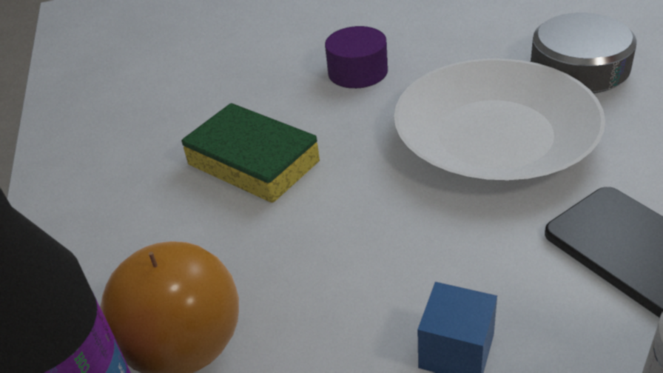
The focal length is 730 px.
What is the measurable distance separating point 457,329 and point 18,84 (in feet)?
6.478

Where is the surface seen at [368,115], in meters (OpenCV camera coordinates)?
(0.032, -0.060, 0.620)

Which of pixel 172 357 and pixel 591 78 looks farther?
pixel 591 78

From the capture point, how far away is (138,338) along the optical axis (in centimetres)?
39.3

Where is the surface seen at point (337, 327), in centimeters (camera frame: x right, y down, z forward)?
(0.4, 8.8, 45.4)

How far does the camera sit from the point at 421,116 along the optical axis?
592mm

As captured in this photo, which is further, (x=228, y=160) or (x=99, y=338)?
(x=228, y=160)

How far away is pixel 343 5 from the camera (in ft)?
2.542

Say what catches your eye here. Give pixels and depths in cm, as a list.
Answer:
- can (586, 49): 60.3 cm
- cylinder (357, 57): 63.2 cm
- plate (499, 119): 59.3 cm
- sponge (251, 151): 55.4 cm

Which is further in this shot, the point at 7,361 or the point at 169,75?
the point at 169,75

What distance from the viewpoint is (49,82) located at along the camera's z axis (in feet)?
2.332

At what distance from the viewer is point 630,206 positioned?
0.499m

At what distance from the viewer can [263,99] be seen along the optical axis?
654mm

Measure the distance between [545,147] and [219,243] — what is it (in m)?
0.259

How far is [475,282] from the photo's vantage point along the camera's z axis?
0.471 meters

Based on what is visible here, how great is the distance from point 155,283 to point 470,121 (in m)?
0.308

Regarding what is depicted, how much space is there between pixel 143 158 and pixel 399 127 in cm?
21.4

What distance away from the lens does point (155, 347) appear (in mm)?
393
